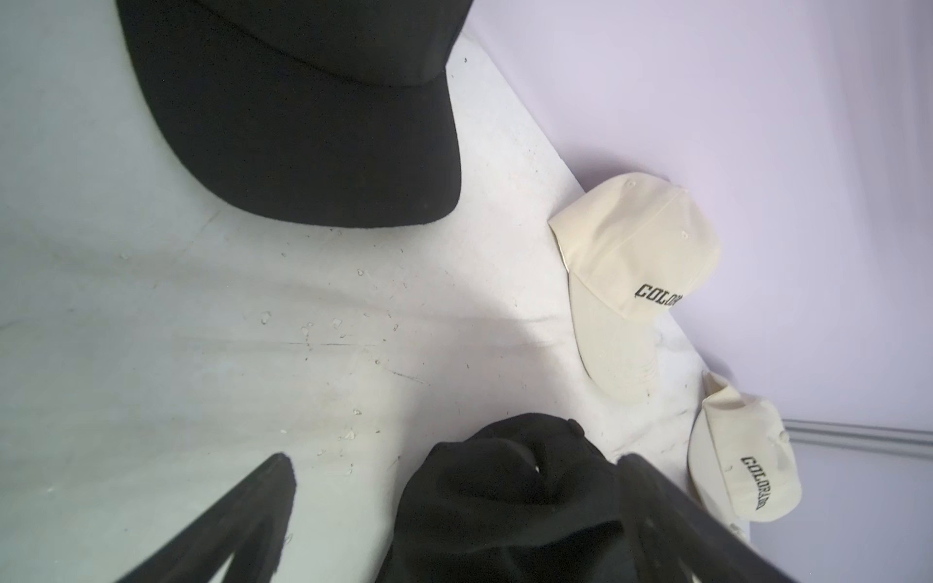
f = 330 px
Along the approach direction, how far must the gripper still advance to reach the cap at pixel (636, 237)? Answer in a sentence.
Only counting the approach direction, the cap at pixel (636, 237) is forward of the fingertip plane by 233 millimetres.
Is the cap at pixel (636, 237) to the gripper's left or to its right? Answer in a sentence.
The lateral correction needed for the cap at pixel (636, 237) is to the right.
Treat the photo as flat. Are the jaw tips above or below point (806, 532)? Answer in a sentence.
In the photo, the jaw tips are above point (806, 532).
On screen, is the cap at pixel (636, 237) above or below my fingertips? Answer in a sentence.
The cap at pixel (636, 237) appears above the fingertips in the picture.
